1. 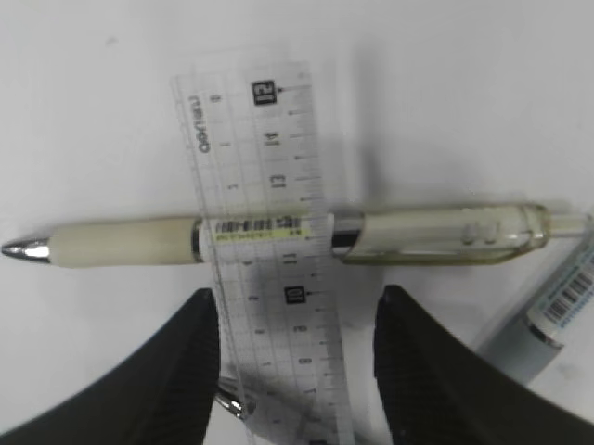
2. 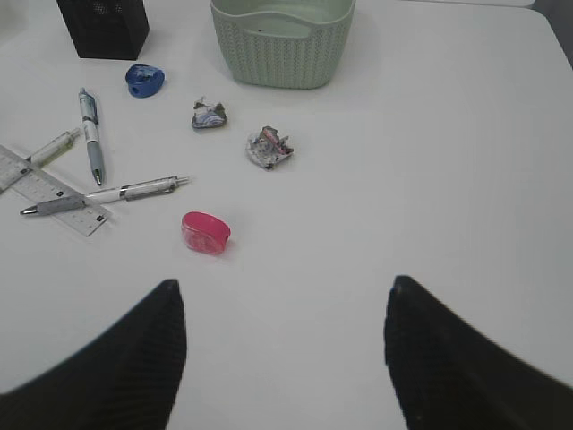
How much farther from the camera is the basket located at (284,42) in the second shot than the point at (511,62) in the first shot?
37.6 cm
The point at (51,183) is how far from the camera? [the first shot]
12.0 cm
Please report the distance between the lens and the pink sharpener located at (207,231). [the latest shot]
35.5 cm
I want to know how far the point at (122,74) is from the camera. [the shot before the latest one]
10.8 cm
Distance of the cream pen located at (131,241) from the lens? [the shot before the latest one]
11.5 cm
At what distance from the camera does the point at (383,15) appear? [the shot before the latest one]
10.0 cm
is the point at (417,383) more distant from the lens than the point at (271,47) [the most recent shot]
No
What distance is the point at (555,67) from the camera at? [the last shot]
54.8 cm
